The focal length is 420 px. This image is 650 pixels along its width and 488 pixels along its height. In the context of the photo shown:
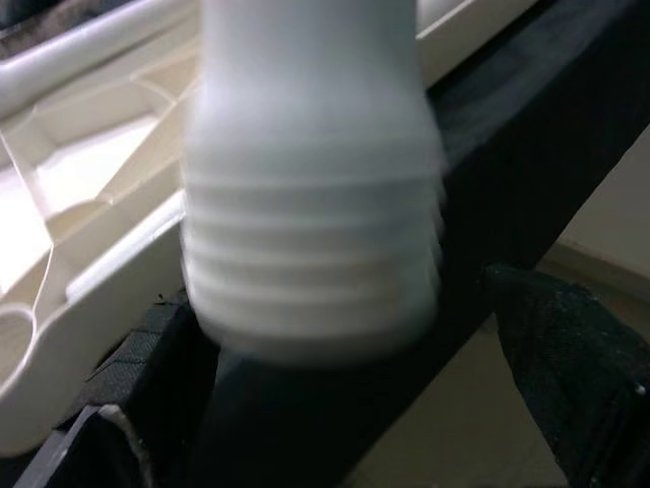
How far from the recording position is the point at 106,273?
0.398 ft

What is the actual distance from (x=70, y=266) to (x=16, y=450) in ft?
0.185

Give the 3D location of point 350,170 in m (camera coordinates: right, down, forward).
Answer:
(0.004, -0.011, 0.063)

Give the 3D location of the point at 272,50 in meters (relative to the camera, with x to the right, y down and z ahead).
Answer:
(-0.009, -0.031, 0.067)

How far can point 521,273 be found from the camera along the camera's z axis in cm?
9.0

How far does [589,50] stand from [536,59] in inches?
1.01

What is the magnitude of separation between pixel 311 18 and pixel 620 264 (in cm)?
96.9

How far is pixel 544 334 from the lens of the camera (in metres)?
0.078

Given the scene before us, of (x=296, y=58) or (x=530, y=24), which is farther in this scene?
(x=530, y=24)

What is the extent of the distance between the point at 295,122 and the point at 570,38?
0.218 m

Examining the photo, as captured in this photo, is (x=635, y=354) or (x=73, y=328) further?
(x=73, y=328)

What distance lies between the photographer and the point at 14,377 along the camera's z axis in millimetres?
116

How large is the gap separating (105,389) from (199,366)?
1.8 centimetres

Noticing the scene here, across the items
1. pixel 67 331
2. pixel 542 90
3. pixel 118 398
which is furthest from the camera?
pixel 542 90

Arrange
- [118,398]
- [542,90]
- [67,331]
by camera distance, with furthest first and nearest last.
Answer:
[542,90], [67,331], [118,398]

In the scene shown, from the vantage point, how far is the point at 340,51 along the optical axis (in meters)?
0.065

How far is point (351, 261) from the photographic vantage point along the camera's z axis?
0.068 m

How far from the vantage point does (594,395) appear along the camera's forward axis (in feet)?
0.213

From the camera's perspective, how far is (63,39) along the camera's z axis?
0.353 m

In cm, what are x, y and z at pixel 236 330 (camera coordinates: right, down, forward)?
(-1.7, 1.6, 7.7)

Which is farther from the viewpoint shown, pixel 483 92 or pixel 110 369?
pixel 483 92

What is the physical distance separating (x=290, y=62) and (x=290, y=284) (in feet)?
0.118

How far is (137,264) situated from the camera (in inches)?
4.91
